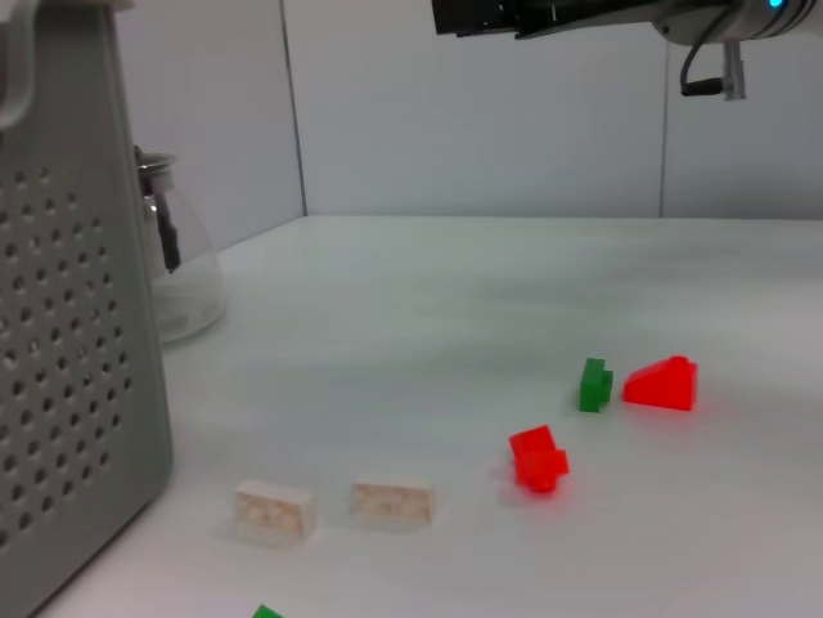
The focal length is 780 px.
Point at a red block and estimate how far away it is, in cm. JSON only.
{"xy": [664, 385], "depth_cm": 38.0}
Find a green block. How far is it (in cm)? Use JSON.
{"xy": [596, 383], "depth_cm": 37.7}
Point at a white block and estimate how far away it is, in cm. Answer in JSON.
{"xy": [266, 507], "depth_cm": 29.9}
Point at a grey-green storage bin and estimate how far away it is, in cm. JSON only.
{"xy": [84, 417], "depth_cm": 26.9}
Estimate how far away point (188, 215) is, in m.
0.550
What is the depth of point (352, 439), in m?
0.370
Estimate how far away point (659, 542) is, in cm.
28.0
